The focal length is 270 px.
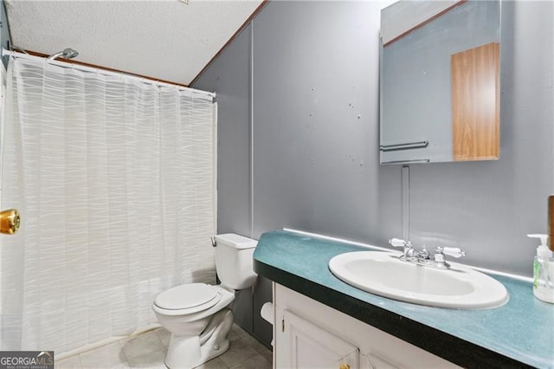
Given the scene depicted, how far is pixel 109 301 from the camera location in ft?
6.65

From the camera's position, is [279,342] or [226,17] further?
[226,17]

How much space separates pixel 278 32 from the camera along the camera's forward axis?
5.91 feet

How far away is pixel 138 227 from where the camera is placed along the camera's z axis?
2146mm

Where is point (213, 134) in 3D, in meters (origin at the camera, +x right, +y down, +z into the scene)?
(-0.61, -0.48, 2.54)

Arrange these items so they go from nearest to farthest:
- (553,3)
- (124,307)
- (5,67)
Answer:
1. (553,3)
2. (5,67)
3. (124,307)

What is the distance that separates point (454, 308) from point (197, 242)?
2.14m

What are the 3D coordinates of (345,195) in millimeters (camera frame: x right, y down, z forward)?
(356, 56, 1375)

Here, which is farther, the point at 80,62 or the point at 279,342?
the point at 80,62

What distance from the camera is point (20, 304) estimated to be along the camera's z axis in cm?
170

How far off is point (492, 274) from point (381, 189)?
1.62ft

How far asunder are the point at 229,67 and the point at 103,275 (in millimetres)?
1941

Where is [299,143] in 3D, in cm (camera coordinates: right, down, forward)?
(14, -25, 164)

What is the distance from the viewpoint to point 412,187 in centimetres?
112

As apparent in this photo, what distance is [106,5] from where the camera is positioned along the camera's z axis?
173 centimetres

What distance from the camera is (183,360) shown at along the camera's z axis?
5.51ft

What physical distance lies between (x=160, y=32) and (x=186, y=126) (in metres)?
0.74

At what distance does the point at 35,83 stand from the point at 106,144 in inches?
21.3

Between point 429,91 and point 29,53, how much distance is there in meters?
2.79

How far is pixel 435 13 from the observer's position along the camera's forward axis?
1.03 m

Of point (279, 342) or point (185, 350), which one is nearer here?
point (279, 342)

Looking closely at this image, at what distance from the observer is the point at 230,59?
2.28m

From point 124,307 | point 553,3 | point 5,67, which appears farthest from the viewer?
point 124,307
